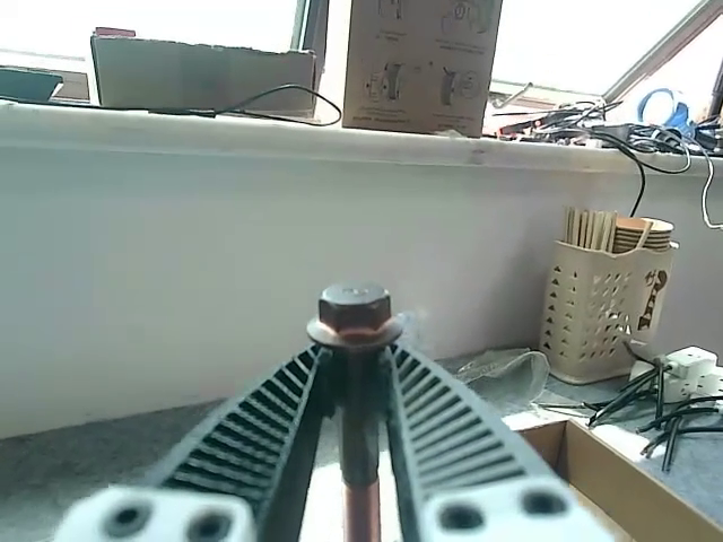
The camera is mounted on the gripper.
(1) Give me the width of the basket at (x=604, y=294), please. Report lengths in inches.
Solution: 5.8 in.
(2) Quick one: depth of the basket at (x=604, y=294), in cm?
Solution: 57.8 cm.
